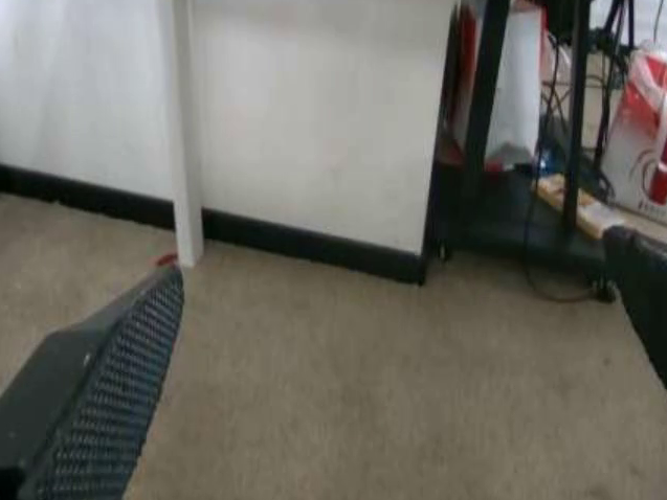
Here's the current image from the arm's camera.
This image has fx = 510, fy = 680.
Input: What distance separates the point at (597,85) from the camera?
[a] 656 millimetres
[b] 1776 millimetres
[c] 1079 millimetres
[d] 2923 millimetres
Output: [b] 1776 millimetres
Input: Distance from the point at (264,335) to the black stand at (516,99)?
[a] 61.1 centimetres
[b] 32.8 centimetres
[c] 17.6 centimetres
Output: [a] 61.1 centimetres
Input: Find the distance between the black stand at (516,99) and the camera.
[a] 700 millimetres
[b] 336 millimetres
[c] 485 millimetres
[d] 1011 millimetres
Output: [d] 1011 millimetres
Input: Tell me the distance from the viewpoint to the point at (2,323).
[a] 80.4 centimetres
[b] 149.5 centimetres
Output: [a] 80.4 centimetres
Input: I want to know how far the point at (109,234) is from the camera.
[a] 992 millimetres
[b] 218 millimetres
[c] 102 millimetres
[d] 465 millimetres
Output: [a] 992 millimetres
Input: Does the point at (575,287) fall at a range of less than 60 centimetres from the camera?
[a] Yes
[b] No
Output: [b] No
